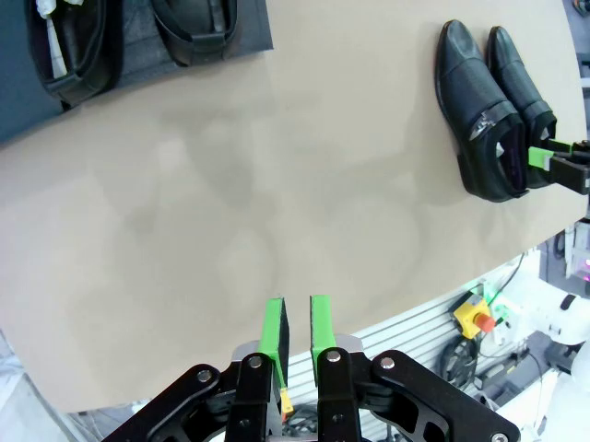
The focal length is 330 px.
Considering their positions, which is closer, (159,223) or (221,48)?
(221,48)

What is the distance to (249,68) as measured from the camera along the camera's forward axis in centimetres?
35.6

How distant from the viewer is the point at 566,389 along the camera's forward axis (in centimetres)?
190.6

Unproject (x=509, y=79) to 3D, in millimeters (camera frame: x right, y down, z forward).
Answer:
(328, -229, 412)

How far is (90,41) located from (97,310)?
0.325 m

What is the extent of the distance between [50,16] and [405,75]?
421 millimetres

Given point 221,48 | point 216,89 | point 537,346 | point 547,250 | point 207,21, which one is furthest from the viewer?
point 537,346

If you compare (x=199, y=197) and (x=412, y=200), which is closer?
(x=199, y=197)

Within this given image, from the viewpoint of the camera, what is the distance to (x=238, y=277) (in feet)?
1.352

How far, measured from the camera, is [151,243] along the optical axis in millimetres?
372

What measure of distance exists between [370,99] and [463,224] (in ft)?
0.823

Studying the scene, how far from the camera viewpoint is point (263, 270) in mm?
419

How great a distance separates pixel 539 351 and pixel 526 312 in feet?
7.357

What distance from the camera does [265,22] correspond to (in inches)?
11.31

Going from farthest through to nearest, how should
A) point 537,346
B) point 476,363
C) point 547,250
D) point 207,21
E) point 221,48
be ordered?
point 537,346 → point 547,250 → point 476,363 → point 207,21 → point 221,48

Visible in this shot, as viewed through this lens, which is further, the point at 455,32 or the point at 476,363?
the point at 476,363

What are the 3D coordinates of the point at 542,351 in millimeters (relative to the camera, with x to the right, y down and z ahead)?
(2048, 1043, 2139)

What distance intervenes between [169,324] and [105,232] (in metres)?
0.143

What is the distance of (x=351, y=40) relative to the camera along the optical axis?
379 millimetres

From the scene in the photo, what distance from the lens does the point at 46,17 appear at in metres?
0.178

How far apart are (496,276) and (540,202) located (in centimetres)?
24.5

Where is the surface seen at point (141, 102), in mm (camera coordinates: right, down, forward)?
(-177, -140, 332)

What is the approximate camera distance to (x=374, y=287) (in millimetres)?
472
